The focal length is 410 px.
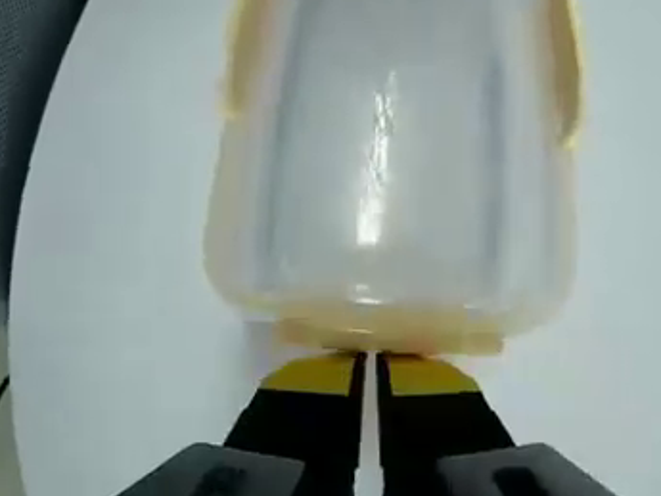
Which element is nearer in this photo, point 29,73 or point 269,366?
point 269,366

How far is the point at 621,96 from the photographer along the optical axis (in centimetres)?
17.8

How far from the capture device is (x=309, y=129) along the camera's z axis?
0.18 meters

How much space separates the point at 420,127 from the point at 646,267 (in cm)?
14.6

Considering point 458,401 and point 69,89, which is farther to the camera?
point 69,89

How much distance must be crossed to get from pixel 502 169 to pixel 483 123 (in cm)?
2.4

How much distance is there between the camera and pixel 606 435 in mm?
166

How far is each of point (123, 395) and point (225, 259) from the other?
3.73 inches

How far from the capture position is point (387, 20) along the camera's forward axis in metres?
0.18

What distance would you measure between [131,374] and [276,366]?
0.08 meters

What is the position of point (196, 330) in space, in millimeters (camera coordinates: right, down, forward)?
(-63, 41, 184)

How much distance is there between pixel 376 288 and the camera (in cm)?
16.7

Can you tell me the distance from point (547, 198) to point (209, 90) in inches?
6.98

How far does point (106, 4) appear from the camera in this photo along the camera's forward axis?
8.00 inches

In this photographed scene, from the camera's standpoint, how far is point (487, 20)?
0.18 m

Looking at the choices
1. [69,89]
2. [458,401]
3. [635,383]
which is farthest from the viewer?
[69,89]

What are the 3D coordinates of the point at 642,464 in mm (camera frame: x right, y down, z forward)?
(175, 141, 162)

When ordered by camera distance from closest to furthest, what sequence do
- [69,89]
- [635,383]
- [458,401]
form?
[458,401] < [635,383] < [69,89]

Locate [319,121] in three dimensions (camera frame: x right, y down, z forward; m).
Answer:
(-0.006, -0.057, 0.179)

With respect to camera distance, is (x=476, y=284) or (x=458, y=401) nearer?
(x=458, y=401)

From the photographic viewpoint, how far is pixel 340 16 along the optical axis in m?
0.18

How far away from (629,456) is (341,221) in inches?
8.36

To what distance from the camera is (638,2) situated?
0.592 feet
